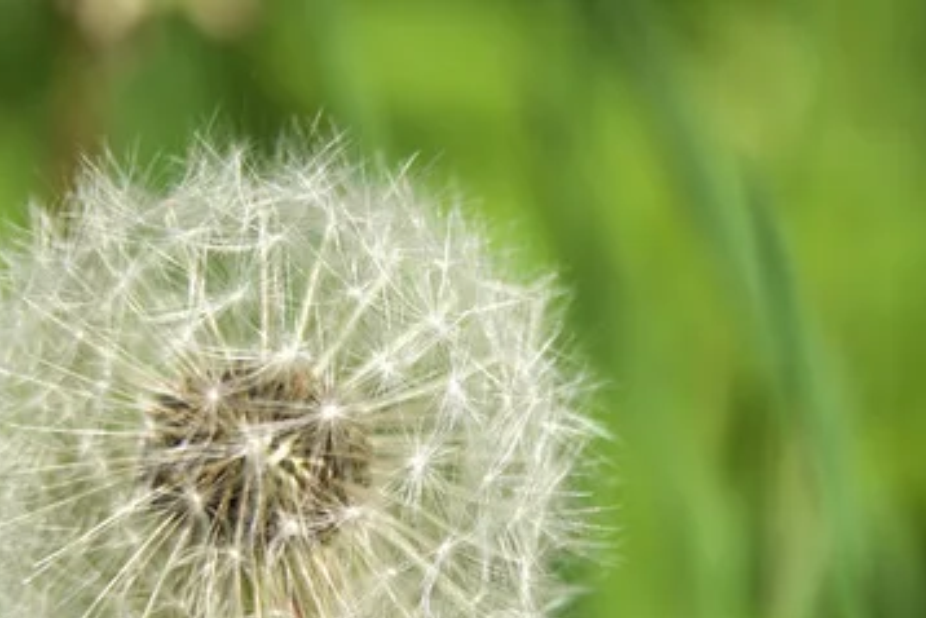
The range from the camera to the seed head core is 0.20 meters.
